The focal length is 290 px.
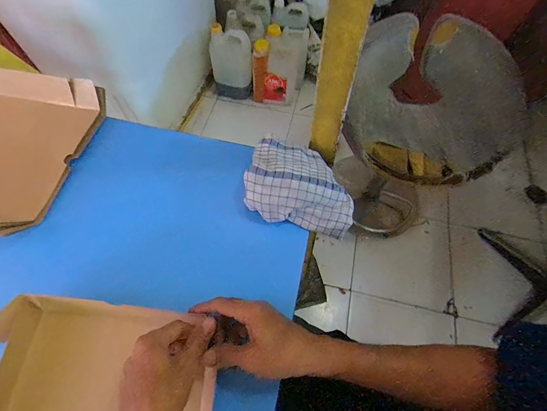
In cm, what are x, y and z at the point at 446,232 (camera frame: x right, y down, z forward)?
(78.1, 12.0, 129.4)

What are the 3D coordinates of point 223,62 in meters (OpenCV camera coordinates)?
(-0.235, -0.674, 1.351)

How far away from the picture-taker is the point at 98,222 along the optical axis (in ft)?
2.105

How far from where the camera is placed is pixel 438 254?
49.21 inches

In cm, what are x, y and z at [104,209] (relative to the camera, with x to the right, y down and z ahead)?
(-37.7, 1.0, 63.8)

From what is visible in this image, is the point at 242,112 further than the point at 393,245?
Yes

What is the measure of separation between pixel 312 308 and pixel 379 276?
31.8 centimetres

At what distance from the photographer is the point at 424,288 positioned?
1.187m

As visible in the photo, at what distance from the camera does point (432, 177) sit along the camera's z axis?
2.812 ft

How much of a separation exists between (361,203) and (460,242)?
1.571 feet

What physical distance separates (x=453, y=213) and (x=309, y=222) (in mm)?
1150

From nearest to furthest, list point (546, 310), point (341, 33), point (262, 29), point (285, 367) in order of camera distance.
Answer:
point (285, 367)
point (341, 33)
point (546, 310)
point (262, 29)

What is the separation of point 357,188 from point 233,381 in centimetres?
118.1

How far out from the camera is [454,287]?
119.8 cm

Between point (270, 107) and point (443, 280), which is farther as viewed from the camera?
point (270, 107)

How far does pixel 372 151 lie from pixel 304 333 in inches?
25.41

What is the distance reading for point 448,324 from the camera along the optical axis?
3.637 feet

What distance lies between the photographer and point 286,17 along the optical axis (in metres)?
1.419

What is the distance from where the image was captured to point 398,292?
45.60 inches

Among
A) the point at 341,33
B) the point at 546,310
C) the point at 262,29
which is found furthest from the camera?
the point at 262,29

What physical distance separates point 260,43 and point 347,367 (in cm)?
131.4

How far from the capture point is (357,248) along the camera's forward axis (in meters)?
1.212

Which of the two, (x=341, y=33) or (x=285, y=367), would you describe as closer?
(x=285, y=367)
